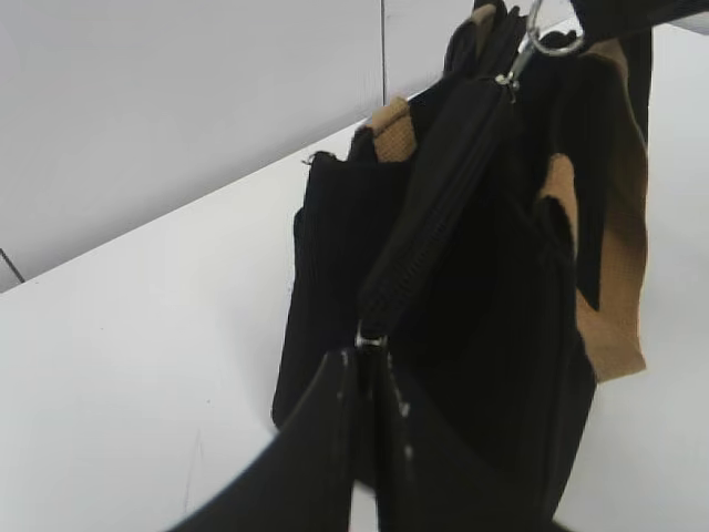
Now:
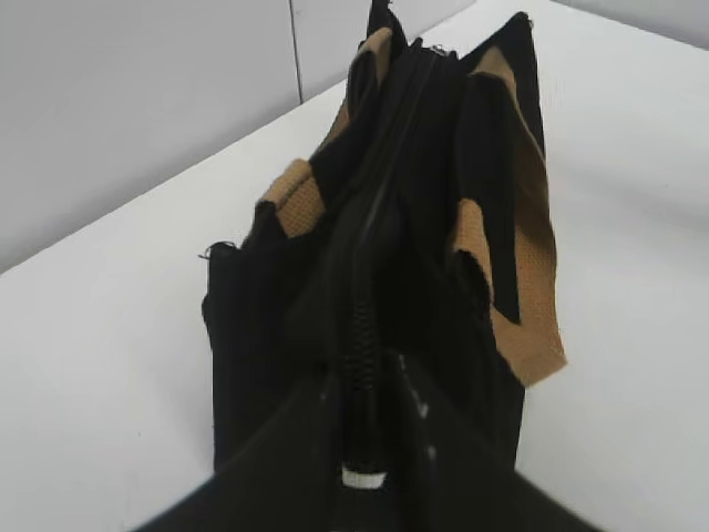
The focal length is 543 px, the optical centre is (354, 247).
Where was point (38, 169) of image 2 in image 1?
[143, 147]
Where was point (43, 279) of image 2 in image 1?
[139, 249]
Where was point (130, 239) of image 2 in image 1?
[218, 219]
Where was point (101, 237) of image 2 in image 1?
[192, 215]
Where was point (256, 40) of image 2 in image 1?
[347, 41]
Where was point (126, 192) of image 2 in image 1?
[218, 178]
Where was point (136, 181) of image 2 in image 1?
[228, 168]
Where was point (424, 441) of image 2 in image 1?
on the gripper
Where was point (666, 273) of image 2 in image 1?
out of view
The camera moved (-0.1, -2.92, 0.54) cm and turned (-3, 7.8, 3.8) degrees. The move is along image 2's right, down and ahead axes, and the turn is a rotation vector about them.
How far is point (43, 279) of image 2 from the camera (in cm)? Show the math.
Match in image 1: (139, 249)
Lens distortion: small
Corrected for the turn = (139, 249) rotated by (3, -7.8, -3.8) degrees = (48, 237)
Parallax in y = 237 - 279 = -42 px
Pixels from centre = 237 - 247 = -10 px
Depth = (focal length × move down - pixels from centre × move ahead) / parallax = (543 × (-2.92) - (-10) × 0.54) / (-42) = (-1585.56 - (-5.4)) / (-42) = -1580.16 / (-42) = 37.6 cm
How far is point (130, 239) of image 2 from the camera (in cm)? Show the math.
Match in image 1: (218, 219)
Lens distortion: small
Corrected for the turn = (218, 219) rotated by (3, -7.8, -3.8) degrees = (133, 201)
Parallax in y = 201 - 239 = -38 px
Pixels from centre = 201 - 247 = -46 px
Depth = (focal length × move down - pixels from centre × move ahead) / parallax = (543 × (-2.92) - (-46) × 0.54) / (-38) = (-1585.56 - (-24.84)) / (-38) = -1560.72 / (-38) = 41.1 cm
